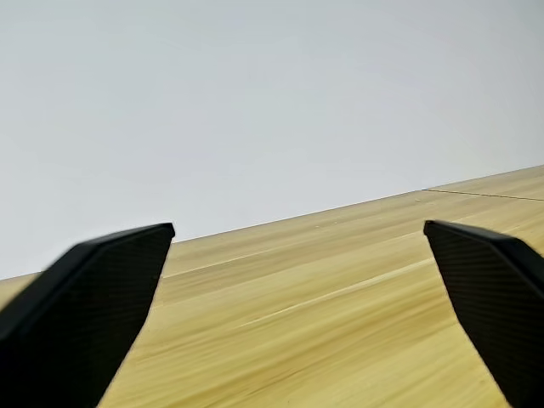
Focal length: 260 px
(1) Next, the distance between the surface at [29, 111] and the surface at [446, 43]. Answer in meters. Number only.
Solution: 1.091
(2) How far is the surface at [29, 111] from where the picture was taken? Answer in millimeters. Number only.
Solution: 499
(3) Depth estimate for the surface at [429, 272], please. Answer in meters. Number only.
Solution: 0.376
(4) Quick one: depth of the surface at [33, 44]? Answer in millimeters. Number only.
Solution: 485
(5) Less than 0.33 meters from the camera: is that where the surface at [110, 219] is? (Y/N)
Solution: N
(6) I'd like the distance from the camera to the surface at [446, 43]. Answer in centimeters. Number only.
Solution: 78.1
